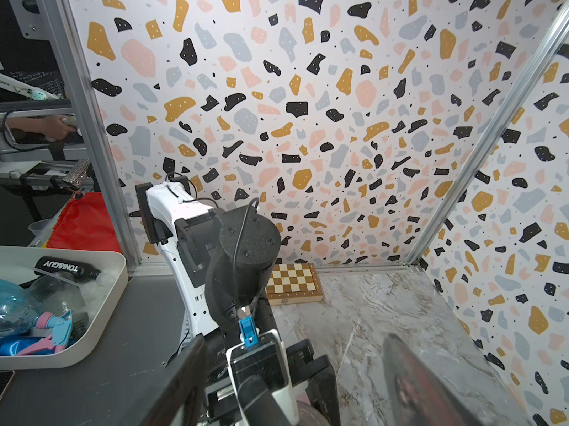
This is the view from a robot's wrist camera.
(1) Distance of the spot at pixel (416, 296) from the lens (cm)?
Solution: ~81.0 cm.
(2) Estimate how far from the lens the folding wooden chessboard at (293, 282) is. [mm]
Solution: ~745 mm.
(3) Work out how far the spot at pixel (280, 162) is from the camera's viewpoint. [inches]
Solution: ~25.8 in.
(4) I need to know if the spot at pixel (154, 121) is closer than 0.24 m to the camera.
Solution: No.
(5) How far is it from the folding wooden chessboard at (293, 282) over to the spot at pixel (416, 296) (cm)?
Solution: ~44.1 cm.
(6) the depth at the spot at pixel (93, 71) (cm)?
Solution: ~47.5 cm.
